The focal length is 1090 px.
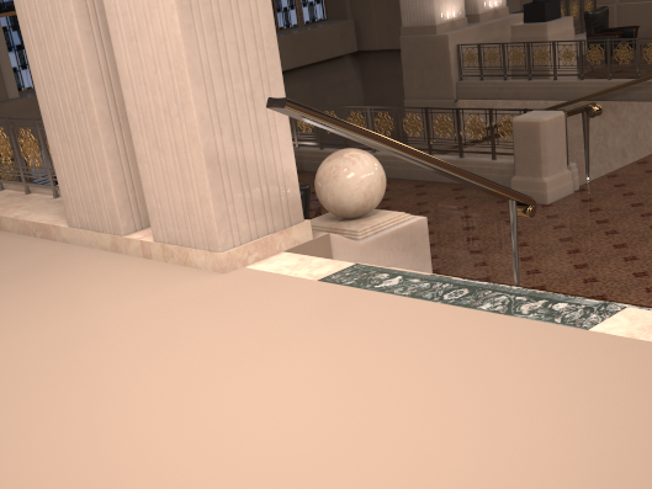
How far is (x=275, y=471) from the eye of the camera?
4.02m

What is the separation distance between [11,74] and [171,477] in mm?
17031

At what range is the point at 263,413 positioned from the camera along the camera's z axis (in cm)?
455

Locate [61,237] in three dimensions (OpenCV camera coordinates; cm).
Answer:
(-192, -5, 797)

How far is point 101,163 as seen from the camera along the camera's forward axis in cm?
728

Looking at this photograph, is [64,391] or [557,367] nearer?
[557,367]

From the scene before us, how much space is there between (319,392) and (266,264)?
211cm

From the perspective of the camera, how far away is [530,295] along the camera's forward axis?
5.51 m

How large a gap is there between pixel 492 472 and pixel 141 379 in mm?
1999

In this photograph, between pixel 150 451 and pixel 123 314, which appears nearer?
pixel 150 451

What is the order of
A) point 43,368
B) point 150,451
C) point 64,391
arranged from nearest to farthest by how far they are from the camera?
point 150,451 < point 64,391 < point 43,368

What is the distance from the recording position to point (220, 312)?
5941mm

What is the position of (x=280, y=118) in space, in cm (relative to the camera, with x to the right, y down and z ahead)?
(-28, -75, 685)

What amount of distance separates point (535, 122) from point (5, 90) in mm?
11978

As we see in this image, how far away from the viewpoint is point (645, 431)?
392cm

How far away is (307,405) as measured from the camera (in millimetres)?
4566

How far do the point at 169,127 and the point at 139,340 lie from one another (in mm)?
1507

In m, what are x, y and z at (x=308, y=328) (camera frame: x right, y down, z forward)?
(-0.09, 0.42, 5.50)

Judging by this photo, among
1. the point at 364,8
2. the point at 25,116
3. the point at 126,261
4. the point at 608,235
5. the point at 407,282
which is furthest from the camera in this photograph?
the point at 364,8

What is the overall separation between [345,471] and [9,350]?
2.60m

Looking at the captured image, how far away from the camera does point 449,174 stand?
23.2ft

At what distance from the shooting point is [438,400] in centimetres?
443
